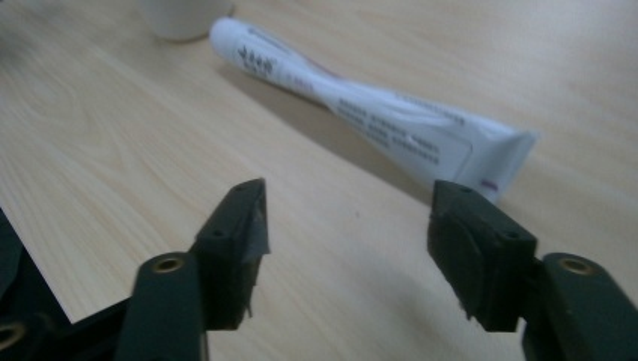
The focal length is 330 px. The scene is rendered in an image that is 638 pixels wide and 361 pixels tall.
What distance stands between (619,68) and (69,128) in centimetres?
34.4

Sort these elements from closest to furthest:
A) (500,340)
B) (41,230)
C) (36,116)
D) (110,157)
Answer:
(500,340)
(41,230)
(110,157)
(36,116)

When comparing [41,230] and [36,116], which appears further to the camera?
[36,116]

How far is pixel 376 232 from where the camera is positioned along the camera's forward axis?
153 millimetres

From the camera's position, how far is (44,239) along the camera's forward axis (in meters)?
0.180

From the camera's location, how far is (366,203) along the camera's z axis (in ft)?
0.531

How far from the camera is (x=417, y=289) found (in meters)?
0.138

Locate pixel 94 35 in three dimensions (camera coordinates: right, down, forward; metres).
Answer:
(-0.198, -0.128, 0.286)

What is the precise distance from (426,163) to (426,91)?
70mm

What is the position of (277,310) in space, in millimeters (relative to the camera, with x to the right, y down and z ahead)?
(-18, 57, 142)

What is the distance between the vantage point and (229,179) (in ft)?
0.597

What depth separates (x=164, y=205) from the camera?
7.07 inches

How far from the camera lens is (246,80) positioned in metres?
0.223

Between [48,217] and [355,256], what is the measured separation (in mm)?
178

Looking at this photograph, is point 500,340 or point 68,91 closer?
point 500,340

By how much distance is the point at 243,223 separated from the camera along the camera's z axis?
7.6 cm

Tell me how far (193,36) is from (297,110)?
0.394 feet

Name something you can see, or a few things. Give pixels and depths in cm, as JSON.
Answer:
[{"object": "white toothpaste tube", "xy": [376, 113], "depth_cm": 14.9}]
